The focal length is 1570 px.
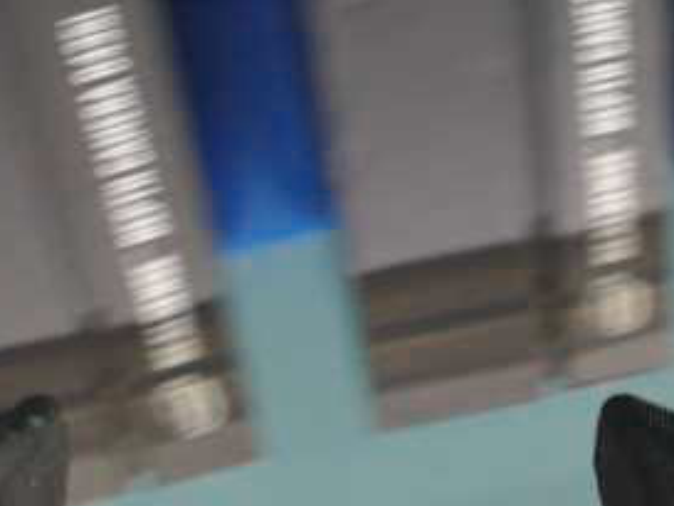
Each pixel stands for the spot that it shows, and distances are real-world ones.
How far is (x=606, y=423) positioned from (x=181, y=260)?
0.113 metres

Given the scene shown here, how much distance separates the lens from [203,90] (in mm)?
334

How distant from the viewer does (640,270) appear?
26.8cm

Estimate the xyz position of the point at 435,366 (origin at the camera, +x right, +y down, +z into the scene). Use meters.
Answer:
(0.017, 0.019, 0.269)

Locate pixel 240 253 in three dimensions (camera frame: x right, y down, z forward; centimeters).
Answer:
(-2.1, 0.0, 35.2)

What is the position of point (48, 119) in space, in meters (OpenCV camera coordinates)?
(-0.045, -0.021, 0.245)

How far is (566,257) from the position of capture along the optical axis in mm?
265

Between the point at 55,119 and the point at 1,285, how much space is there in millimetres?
29

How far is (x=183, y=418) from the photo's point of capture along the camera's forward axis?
0.269m

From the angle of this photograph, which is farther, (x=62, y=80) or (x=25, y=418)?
(x=62, y=80)

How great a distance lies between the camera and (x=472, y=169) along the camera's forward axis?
0.255m

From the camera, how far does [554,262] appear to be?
26.5cm

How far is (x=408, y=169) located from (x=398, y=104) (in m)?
0.011

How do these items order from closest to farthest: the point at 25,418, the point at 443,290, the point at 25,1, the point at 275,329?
the point at 25,418 → the point at 25,1 → the point at 443,290 → the point at 275,329

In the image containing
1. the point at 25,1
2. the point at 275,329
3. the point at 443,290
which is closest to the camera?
the point at 25,1

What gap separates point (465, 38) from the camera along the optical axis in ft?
0.806

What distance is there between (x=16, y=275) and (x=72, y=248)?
0.010 m

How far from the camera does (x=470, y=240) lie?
10.25 inches

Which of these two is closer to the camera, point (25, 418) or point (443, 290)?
point (25, 418)

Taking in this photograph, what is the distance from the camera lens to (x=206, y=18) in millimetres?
329

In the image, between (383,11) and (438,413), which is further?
(438,413)

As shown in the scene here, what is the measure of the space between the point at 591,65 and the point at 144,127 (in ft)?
0.232

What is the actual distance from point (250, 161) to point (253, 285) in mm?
27
